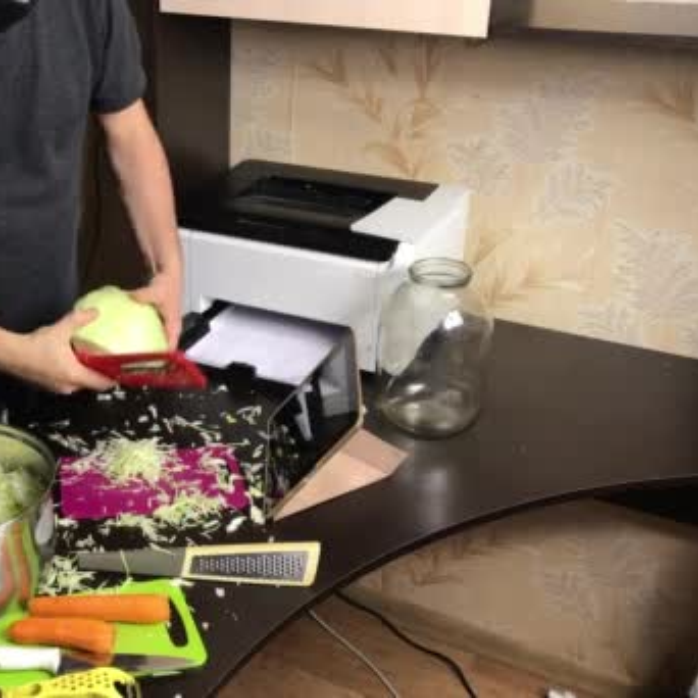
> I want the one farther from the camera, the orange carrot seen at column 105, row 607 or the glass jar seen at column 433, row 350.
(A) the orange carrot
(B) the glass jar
B
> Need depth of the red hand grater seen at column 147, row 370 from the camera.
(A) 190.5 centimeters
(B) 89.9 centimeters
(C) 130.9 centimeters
A
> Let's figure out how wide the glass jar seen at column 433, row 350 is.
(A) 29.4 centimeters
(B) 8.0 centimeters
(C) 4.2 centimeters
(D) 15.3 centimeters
D
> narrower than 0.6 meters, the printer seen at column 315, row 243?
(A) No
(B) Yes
B
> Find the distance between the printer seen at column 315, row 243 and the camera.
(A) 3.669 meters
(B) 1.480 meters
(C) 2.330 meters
C
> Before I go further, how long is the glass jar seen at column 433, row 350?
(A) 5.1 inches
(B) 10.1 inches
B
